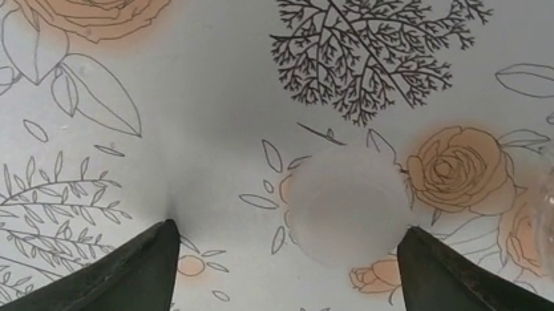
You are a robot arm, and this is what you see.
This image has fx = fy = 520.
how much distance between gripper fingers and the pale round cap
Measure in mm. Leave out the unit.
17
